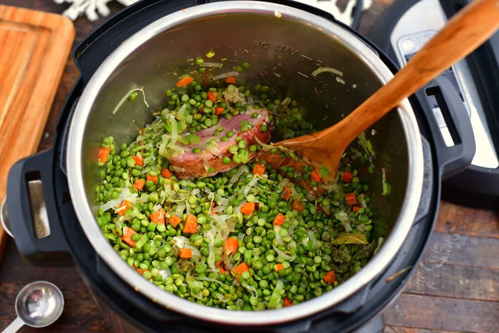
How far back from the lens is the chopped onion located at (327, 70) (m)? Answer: 0.526m.
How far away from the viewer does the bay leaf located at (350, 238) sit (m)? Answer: 0.518m.
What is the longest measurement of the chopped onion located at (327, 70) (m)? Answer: 0.025m.
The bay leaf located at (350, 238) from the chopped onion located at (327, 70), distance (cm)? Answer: 13.6cm.
